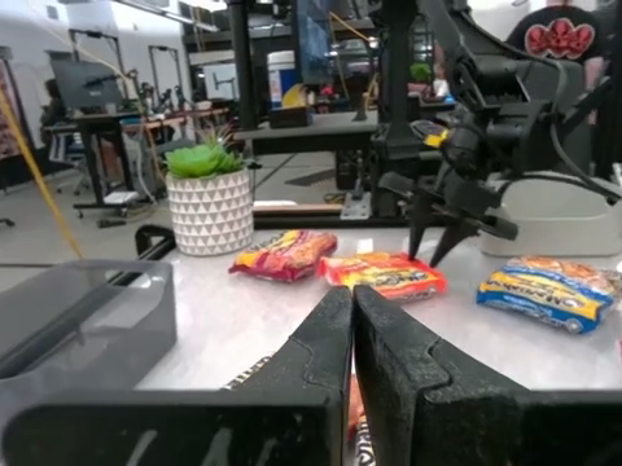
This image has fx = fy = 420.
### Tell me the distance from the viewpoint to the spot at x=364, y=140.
1.116 m

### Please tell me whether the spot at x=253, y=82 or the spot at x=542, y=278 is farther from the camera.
the spot at x=253, y=82

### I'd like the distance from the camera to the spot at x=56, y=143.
4.718 m

